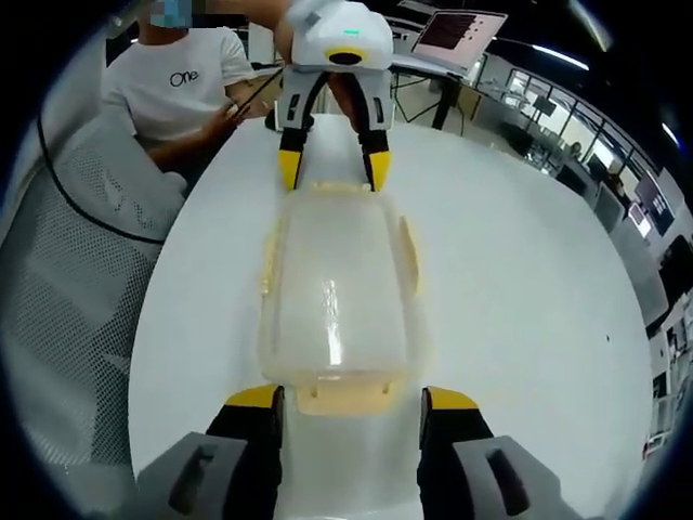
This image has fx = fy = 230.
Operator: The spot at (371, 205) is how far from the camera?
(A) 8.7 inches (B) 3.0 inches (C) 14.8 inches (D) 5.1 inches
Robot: A
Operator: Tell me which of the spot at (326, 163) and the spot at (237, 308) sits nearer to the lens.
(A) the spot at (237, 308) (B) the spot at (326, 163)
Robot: A
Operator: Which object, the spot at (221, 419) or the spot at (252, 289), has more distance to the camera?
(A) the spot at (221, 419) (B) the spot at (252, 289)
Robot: B
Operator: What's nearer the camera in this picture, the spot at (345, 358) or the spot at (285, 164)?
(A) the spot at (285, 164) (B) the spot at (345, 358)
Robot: B
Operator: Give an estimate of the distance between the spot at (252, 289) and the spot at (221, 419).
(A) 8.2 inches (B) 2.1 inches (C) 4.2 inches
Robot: C
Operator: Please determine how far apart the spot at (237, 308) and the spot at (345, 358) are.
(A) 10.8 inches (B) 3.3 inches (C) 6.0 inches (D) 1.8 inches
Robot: B
